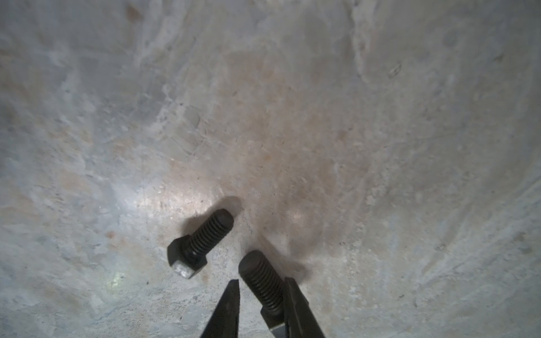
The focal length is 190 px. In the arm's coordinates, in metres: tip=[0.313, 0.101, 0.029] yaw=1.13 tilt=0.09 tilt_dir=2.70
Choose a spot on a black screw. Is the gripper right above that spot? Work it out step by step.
Black screw: at (259, 285)
Going straight down, the gripper lands at: (258, 289)
Gap right in the image ~ 0.000 m
Gap up in the image ~ 0.002 m
Image right, in the arm's axes = (cos(yaw), sin(yaw)) = (cos(1.13), sin(1.13)) = (0.427, 0.904)
Image up, in the arm's axes = (-sin(yaw), cos(yaw)) = (-0.904, 0.427)
Move = gap right * image right + gap up * image up = 0.000 * (0.427, 0.904) + 0.002 * (-0.904, 0.427) = (-0.002, 0.001) m
Goal = tip + move = (0.313, 0.101) + (-0.002, 0.001) = (0.311, 0.102) m
Distance to move = sqrt((-0.002)**2 + 0.001**2) = 0.002 m
Lined up (within 0.02 m)? 0.002 < 0.02, so yes
